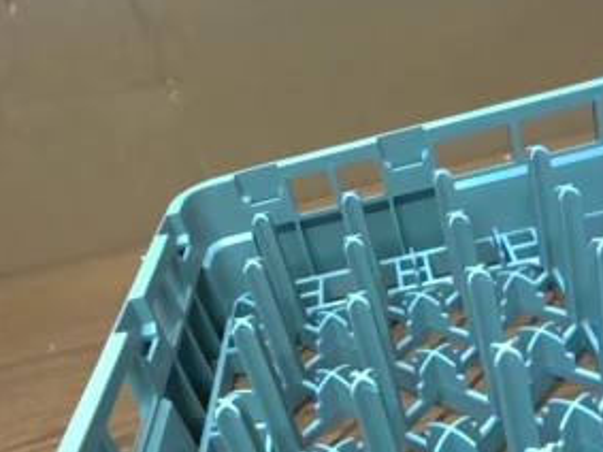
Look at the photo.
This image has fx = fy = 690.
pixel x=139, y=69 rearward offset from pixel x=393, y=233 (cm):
12.7
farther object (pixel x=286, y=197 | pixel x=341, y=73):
pixel x=341, y=73
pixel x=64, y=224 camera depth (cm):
66.2
